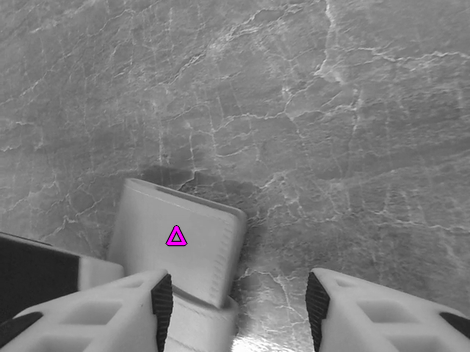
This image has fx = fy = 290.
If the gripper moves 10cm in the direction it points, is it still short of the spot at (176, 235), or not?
no
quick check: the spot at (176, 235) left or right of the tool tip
left
